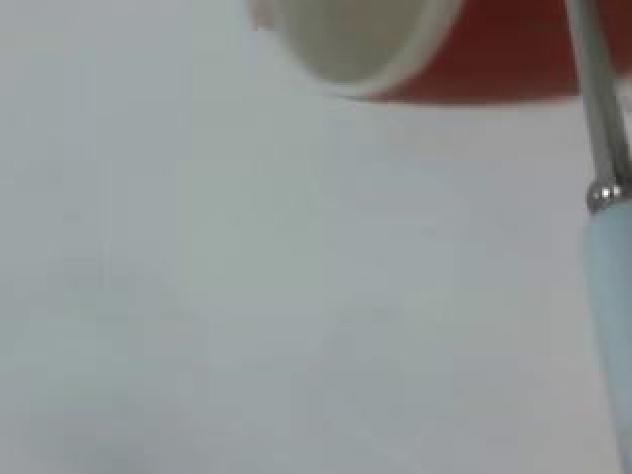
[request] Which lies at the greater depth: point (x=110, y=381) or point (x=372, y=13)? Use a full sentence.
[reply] Given point (x=110, y=381) and point (x=372, y=13), the farther one from the lens is point (x=110, y=381).
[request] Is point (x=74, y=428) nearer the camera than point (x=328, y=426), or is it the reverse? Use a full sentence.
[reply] Weighing point (x=74, y=428) against point (x=328, y=426) for camera distance, the nearer is point (x=328, y=426).
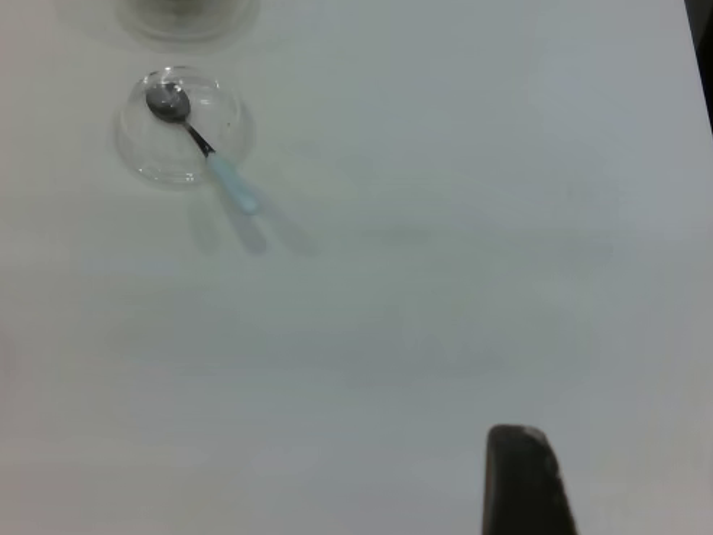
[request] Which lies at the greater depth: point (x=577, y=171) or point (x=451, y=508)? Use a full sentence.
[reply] Given point (x=577, y=171) and point (x=451, y=508), the farther one from the lens is point (x=577, y=171).
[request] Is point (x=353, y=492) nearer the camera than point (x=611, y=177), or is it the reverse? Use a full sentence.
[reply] Weighing point (x=353, y=492) against point (x=611, y=177) for camera distance, the nearer is point (x=353, y=492).
